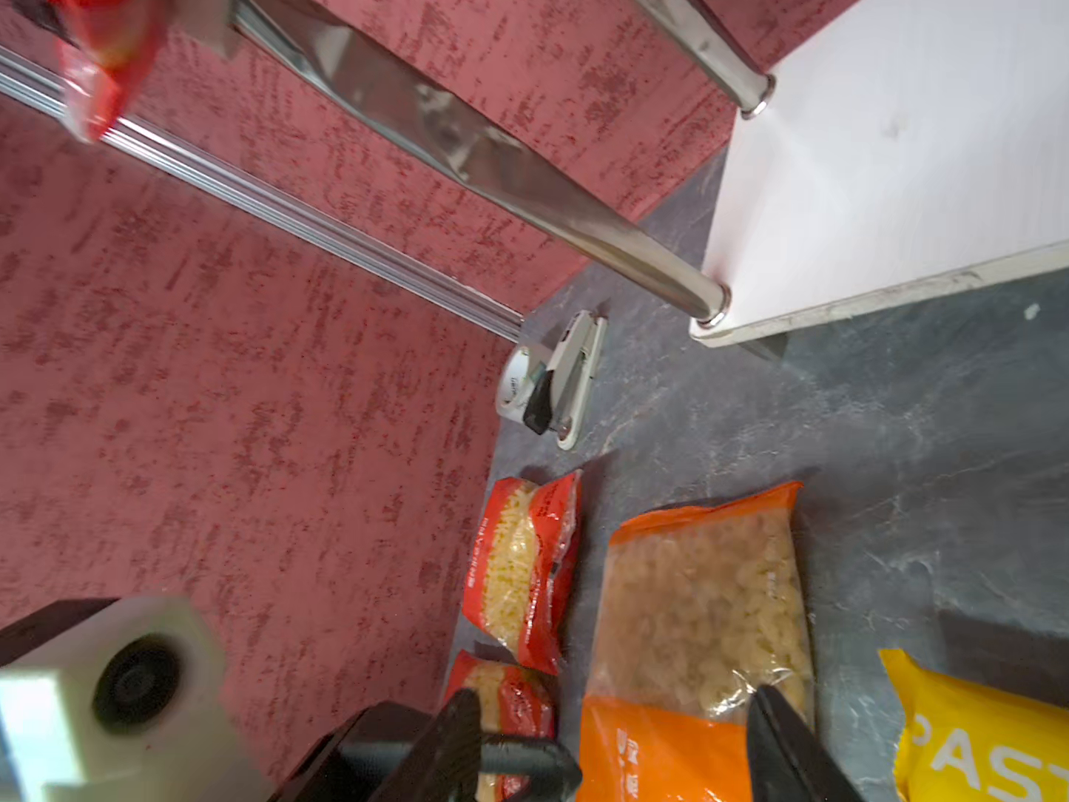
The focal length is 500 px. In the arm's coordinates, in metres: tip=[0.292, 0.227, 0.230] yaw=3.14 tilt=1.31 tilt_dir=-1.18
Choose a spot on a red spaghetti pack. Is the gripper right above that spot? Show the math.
Red spaghetti pack: at (523, 608)
Spot straight below the gripper: (987, 758)
Error right in the picture ~ -0.362 m
Error up in the picture ~ 0.145 m
Picture right, in the arm's axes = (cos(yaw), sin(yaw)) = (cos(3.14), sin(3.14)) = (-1.000, 0.002)
Picture up, in the arm's axes = (-sin(yaw), cos(yaw)) = (-0.002, -1.000)
Move = error right * picture right + error up * picture up = -0.362 * (-1.000, 0.002) + 0.145 * (-0.002, -1.000) = (0.362, -0.146) m
Goal = tip + move = (0.292, 0.227) + (0.362, -0.146) = (0.654, 0.081) m
Length of the move = sqrt(0.362**2 + (-0.146)**2) = 0.390 m
Lined up (within 0.02 m)? 0.390 >= 0.02, so no
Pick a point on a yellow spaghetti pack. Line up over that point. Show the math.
Yellow spaghetti pack: at (1046, 797)
Spot straight below the gripper: (987, 758)
Error right in the picture ~ 0.012 m
Error up in the picture ~ -0.011 m
Picture right, in the arm's axes = (cos(yaw), sin(yaw)) = (cos(3.14), sin(3.14)) = (-1.000, 0.002)
Picture up, in the arm's axes = (-sin(yaw), cos(yaw)) = (-0.002, -1.000)
Move = error right * picture right + error up * picture up = 0.012 * (-1.000, 0.002) + (-0.011) * (-0.002, -1.000) = (-0.012, 0.011) m
Goal = tip + move = (0.292, 0.227) + (-0.012, 0.011) = (0.280, 0.238) m
Length of the move = sqrt((-0.012)**2 + 0.011**2) = 0.016 m
Lined up to begin with (within 0.02 m)? 0.016 < 0.02, so yes
